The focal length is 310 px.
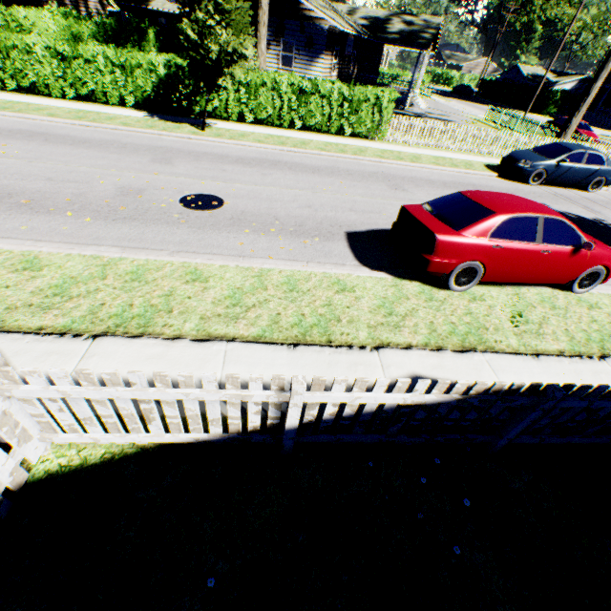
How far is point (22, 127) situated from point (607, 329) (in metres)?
17.8

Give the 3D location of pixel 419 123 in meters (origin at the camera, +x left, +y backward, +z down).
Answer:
(-6.00, -16.08, -9.57)

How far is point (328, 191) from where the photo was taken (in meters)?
9.83

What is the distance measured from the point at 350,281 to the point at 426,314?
151 centimetres

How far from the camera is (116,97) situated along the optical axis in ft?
46.9

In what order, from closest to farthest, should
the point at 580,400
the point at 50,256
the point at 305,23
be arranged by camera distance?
the point at 580,400, the point at 50,256, the point at 305,23

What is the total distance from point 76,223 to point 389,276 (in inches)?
262

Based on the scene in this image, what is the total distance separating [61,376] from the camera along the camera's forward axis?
96.4 inches

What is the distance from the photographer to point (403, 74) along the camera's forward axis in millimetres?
41531

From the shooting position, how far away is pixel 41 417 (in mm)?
2814

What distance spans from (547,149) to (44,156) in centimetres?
1929

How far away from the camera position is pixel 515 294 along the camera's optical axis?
639 cm

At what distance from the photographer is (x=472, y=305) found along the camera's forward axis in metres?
5.88

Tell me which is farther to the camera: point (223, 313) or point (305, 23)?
point (305, 23)

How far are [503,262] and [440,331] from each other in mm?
2075

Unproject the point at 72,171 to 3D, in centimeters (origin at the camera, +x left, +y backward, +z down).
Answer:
(644, -843, -370)

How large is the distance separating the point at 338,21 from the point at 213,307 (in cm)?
2271

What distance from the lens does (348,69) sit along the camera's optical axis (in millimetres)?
25203

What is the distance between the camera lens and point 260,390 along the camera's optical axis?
2729mm

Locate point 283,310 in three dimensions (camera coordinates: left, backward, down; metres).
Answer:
(0.37, -5.07, 0.09)

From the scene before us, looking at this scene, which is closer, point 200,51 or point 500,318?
point 500,318

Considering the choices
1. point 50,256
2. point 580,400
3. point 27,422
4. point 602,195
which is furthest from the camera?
point 602,195

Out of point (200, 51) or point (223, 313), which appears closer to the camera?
point (223, 313)
